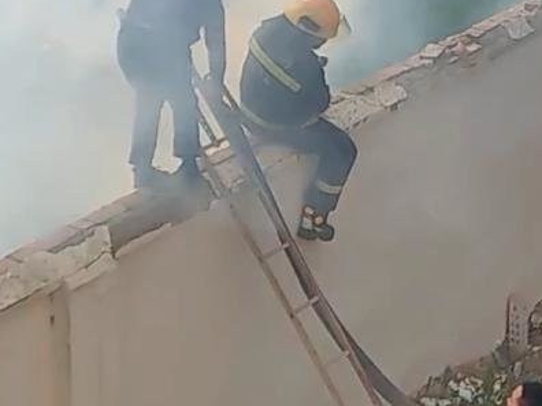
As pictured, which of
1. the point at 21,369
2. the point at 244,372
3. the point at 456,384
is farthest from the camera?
the point at 456,384

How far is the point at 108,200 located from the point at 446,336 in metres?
2.05

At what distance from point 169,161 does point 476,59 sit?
177 centimetres

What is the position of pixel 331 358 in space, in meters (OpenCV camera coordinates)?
(0.30, 0.77, 7.39)

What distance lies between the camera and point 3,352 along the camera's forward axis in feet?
17.4

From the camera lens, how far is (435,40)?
1077 centimetres

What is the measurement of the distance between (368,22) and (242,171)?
463 cm

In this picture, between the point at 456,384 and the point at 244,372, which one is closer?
the point at 244,372

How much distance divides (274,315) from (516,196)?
8.38 ft

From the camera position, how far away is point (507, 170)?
880 cm

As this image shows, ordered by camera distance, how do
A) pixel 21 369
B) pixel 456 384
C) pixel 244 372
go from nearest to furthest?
pixel 21 369
pixel 244 372
pixel 456 384

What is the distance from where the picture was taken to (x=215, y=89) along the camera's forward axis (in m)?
6.16

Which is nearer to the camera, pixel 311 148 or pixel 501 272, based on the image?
pixel 311 148

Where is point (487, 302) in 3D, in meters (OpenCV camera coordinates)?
(1.27, 0.59, 8.84)

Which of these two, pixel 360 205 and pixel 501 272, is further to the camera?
pixel 501 272

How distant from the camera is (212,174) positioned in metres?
6.32

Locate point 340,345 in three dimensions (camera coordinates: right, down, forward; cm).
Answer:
(31, 63, 668)

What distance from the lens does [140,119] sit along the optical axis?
6.42m

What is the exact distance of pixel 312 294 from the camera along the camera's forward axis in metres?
6.55

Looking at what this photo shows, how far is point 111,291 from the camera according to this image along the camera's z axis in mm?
5805

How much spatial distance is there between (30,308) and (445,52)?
3367 mm

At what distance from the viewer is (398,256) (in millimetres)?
7903

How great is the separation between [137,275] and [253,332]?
0.98 metres
